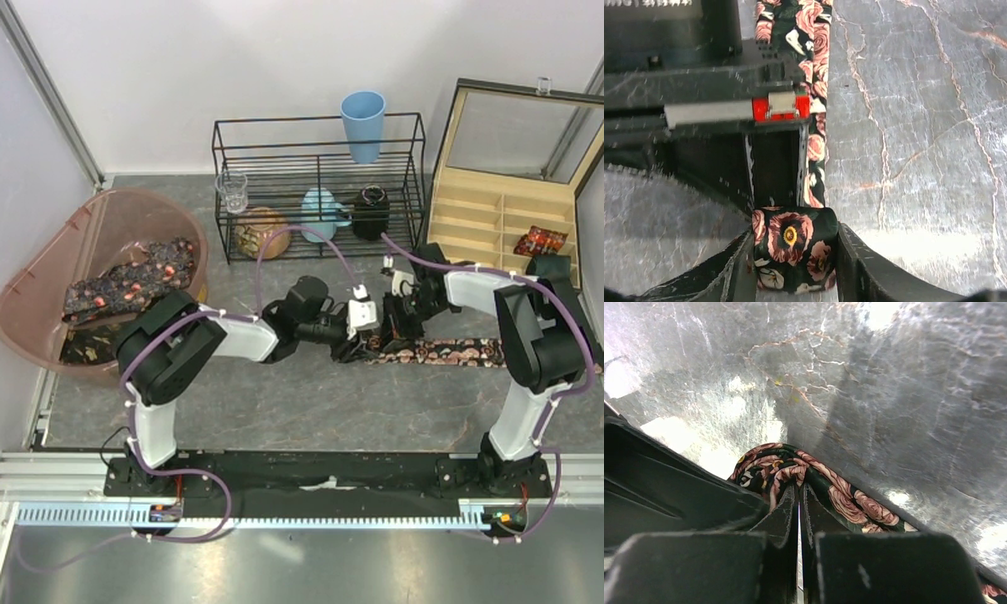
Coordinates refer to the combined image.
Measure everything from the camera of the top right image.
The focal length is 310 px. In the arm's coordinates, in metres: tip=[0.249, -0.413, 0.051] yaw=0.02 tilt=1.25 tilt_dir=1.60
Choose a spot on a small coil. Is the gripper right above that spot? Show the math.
Small coil: at (792, 247)
Where the gripper would land: (798, 231)
Error right in the picture: about -0.001 m
Error up in the picture: about -0.010 m
Picture right, in the arm's axes = (cos(yaw), sin(yaw)) = (cos(0.02), sin(0.02)) = (1.000, 0.020)
Picture up, in the arm's axes = (-sin(yaw), cos(yaw)) = (-0.020, 1.000)
Move = error right * picture right + error up * picture up = -0.001 * (1.000, 0.020) + (-0.010) * (-0.020, 1.000) = (-0.001, -0.010) m
Target = tip + move = (0.249, -0.413) + (-0.001, -0.010) = (0.248, -0.423) m
Length of the move = sqrt((-0.001)^2 + (-0.010)^2) = 0.010 m
Lined up (within 0.02 m)? 0.010 < 0.02, so yes
